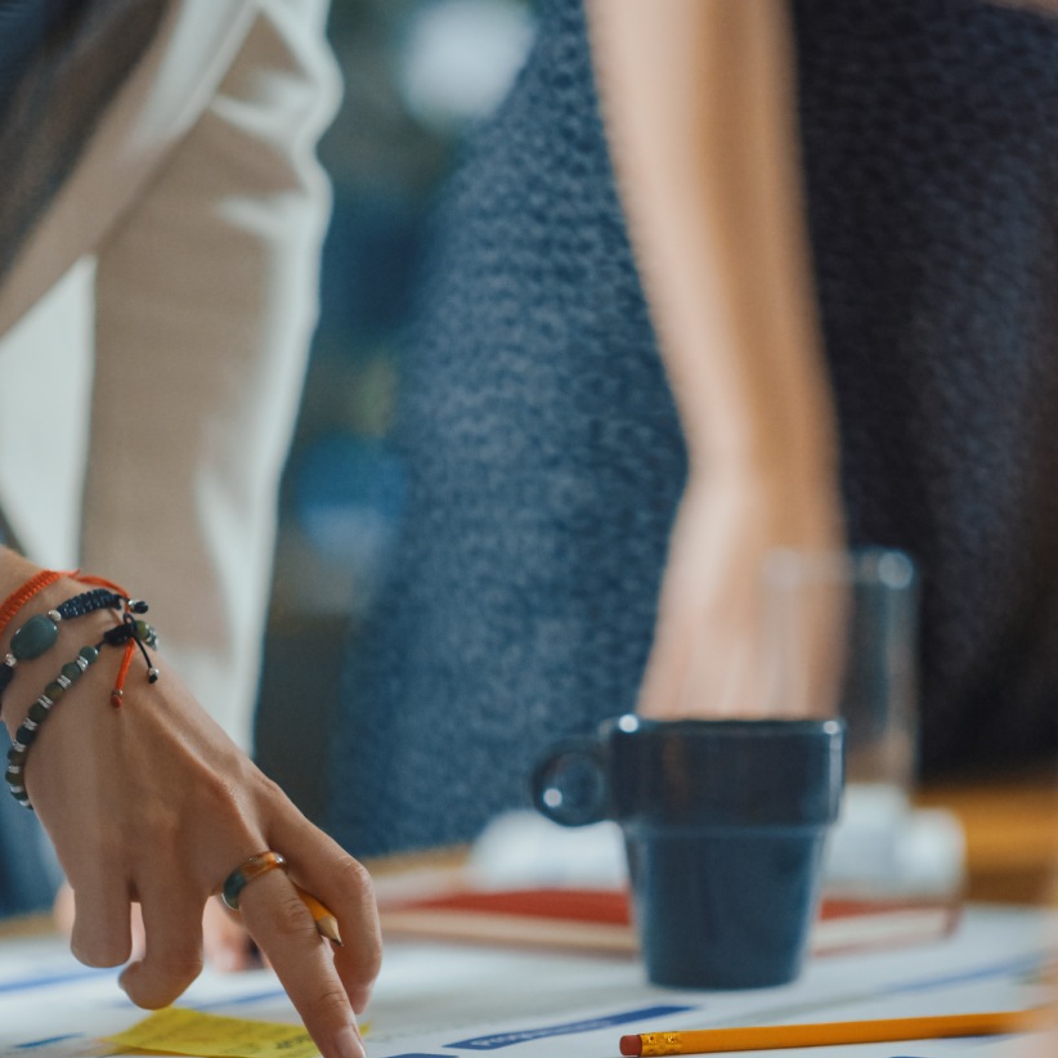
### Width of the yellow pencil on table please.
Looks like 0.007 meters.

### Which of the dark blue mug and the beaded bracelet at [32, 646] is at the greater distance from the camera?
That's the dark blue mug.

